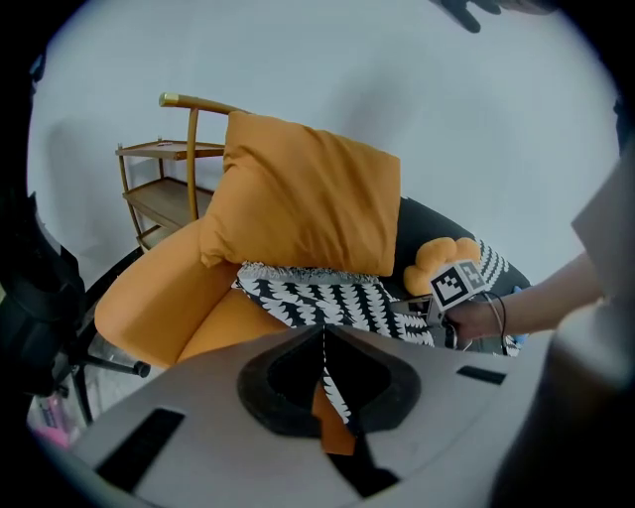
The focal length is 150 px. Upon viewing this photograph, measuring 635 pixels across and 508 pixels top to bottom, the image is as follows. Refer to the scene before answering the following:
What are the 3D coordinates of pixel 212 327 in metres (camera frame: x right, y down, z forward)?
(-0.240, 0.171, 0.271)

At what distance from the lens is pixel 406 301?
294 millimetres

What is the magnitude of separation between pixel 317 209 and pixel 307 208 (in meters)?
0.02

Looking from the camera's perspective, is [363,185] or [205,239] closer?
[205,239]

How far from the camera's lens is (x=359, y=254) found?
35.2cm

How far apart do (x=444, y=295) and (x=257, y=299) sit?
36.2 cm

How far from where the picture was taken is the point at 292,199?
265 mm

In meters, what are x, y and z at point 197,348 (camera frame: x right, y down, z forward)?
(-0.258, 0.205, 0.229)

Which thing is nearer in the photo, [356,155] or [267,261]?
[267,261]

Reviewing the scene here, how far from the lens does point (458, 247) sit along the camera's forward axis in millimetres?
395

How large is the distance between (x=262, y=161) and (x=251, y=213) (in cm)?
10.7

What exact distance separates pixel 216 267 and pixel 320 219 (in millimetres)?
234

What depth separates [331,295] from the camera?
1.260 feet

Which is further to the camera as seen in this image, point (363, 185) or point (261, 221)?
point (363, 185)

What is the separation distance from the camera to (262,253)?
0.26 metres

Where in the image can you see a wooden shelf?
(169,200)

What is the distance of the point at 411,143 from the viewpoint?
0.39m

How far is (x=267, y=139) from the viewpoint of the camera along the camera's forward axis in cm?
25.6
